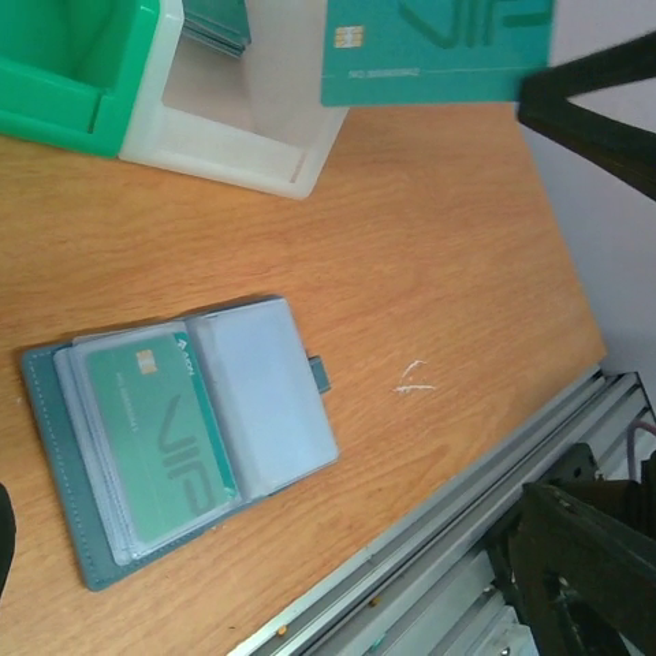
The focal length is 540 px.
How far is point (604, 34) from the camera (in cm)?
58.6
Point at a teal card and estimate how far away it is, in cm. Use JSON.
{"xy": [391, 51], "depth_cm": 20.9}
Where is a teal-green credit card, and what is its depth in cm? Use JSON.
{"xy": [148, 386], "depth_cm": 24.6}
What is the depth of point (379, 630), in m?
0.304
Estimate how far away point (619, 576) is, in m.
0.066
